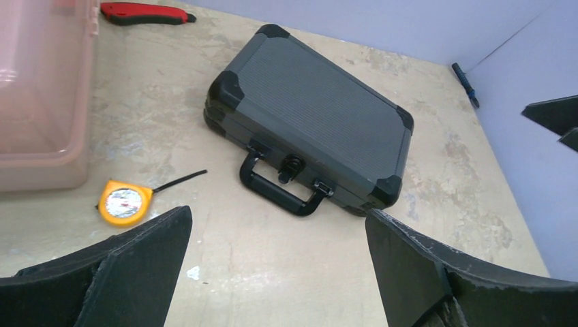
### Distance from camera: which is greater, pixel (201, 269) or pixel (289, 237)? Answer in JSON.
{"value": "pixel (289, 237)"}

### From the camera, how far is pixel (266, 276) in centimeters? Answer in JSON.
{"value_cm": 42.7}

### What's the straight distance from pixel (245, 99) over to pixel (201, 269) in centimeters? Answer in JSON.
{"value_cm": 24.4}

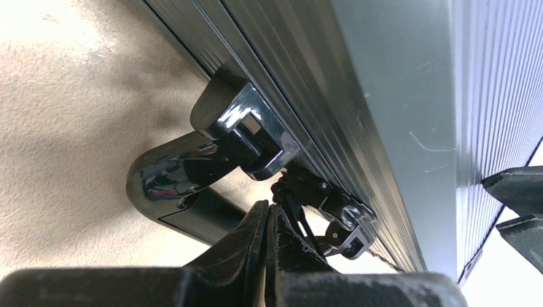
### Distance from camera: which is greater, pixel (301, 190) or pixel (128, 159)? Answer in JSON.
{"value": "pixel (301, 190)"}

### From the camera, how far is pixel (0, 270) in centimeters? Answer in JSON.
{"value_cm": 10.9}

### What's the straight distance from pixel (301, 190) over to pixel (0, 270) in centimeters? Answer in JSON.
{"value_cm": 11.3}

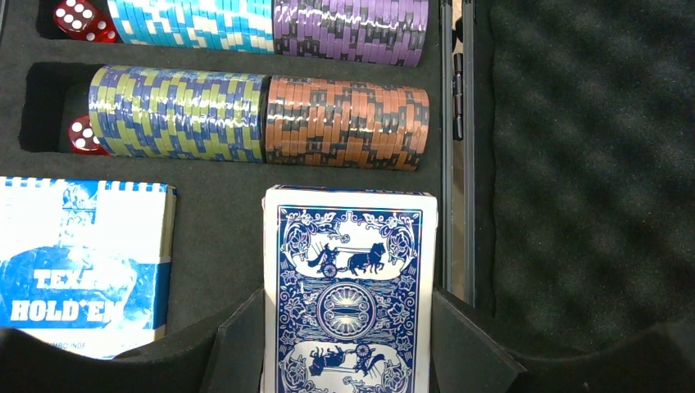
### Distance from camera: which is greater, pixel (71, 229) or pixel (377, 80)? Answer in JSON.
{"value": "pixel (377, 80)"}

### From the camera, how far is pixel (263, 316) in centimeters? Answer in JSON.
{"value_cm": 12.9}

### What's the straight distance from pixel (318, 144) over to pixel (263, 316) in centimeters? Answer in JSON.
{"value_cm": 7.1}

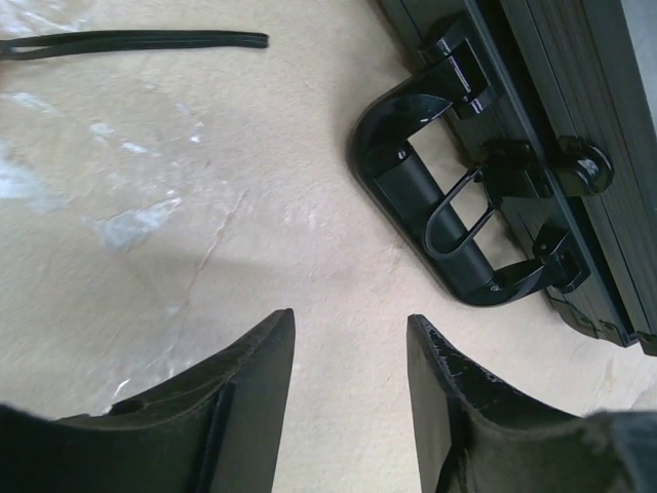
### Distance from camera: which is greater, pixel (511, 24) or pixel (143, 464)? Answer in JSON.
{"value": "pixel (511, 24)"}

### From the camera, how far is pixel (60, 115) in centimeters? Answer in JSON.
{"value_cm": 14.7}

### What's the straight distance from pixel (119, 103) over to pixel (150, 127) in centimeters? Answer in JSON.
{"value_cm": 1.2}

